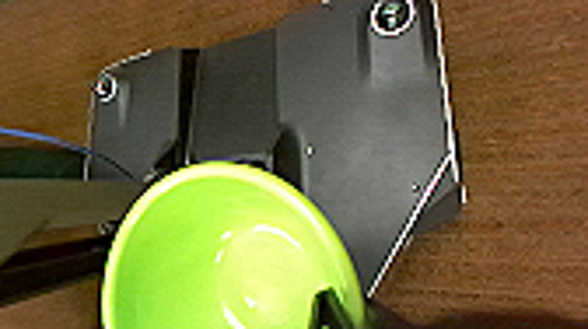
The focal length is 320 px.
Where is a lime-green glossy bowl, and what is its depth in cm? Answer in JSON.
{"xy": [229, 250], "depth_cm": 17.1}
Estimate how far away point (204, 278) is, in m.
0.168
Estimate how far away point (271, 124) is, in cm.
50.4
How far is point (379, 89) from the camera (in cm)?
41.9
